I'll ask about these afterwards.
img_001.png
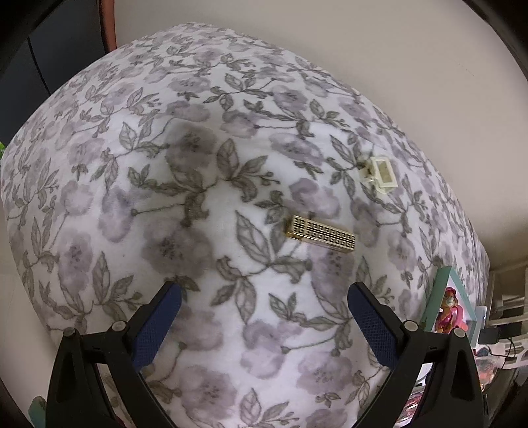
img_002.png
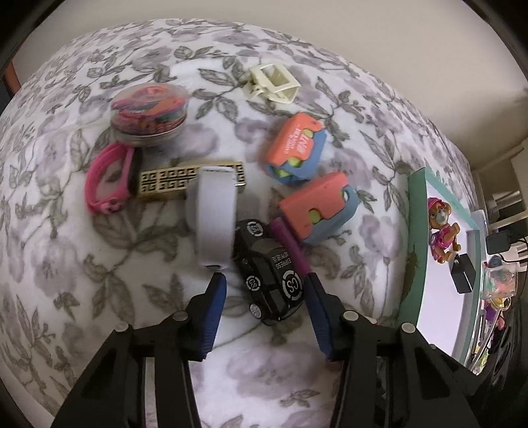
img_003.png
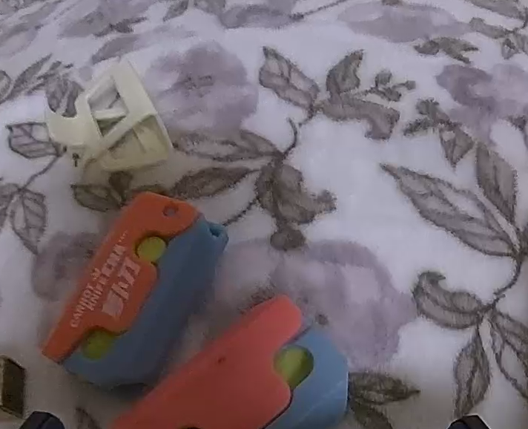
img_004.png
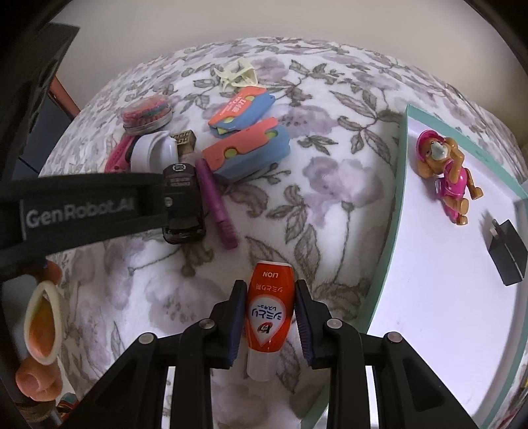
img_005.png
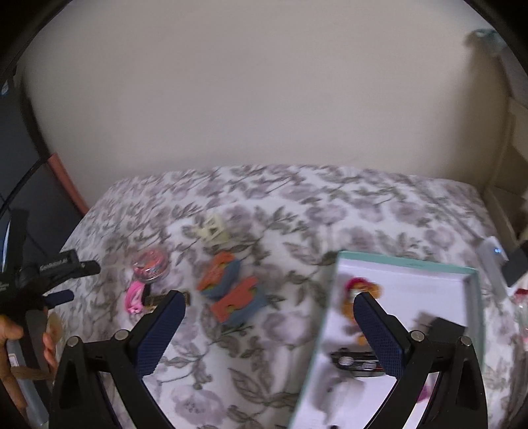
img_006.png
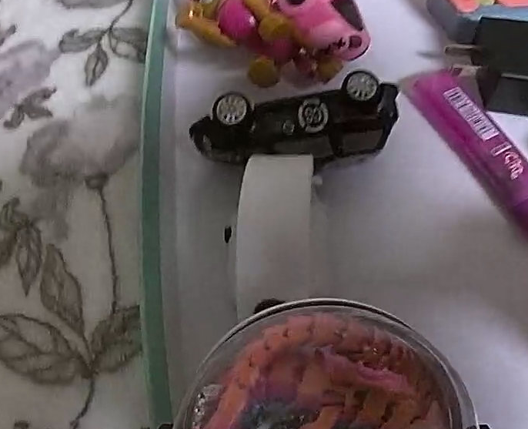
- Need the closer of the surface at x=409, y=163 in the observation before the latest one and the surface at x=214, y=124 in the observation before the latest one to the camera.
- the surface at x=409, y=163 in the observation before the latest one
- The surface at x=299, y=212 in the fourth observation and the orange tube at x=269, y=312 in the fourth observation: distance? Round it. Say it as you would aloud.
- eight centimetres
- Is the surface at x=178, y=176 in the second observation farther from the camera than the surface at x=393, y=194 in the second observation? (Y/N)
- N
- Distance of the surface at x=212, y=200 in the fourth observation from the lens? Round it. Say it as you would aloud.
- fourteen centimetres
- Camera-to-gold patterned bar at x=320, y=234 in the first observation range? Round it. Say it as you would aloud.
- twenty-one centimetres
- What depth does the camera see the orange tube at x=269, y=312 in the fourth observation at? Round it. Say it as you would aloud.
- ten centimetres
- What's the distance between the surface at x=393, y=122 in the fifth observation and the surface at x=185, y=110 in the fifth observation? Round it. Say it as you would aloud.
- fifty centimetres
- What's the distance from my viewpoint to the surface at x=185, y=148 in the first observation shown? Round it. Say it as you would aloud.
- twenty-two centimetres
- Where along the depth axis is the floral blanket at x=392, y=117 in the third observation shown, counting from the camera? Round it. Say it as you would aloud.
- twenty centimetres
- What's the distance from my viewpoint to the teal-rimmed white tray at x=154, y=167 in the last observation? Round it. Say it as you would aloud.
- sixteen centimetres
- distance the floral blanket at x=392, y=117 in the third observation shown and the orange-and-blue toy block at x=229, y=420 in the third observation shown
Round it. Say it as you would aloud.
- fifteen centimetres
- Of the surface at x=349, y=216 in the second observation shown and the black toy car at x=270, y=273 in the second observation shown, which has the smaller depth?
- the black toy car at x=270, y=273 in the second observation shown
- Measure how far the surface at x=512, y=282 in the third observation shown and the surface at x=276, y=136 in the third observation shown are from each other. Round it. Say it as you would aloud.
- eleven centimetres
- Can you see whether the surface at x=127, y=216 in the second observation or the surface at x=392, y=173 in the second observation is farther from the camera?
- the surface at x=392, y=173 in the second observation
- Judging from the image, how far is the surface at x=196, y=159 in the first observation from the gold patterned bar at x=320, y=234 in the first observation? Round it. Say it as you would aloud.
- sixteen centimetres
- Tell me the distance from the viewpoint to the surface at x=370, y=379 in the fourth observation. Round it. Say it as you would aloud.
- ten centimetres
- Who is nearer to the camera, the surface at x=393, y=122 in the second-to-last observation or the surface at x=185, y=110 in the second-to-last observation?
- the surface at x=393, y=122 in the second-to-last observation
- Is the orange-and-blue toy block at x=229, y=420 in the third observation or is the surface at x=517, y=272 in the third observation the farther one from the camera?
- the surface at x=517, y=272 in the third observation
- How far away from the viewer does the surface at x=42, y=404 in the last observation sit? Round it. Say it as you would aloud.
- sixteen centimetres
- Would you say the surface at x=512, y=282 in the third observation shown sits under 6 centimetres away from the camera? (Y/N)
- N
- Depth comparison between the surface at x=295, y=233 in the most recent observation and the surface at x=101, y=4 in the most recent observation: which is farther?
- the surface at x=101, y=4 in the most recent observation
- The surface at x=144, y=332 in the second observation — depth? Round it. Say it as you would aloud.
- six centimetres
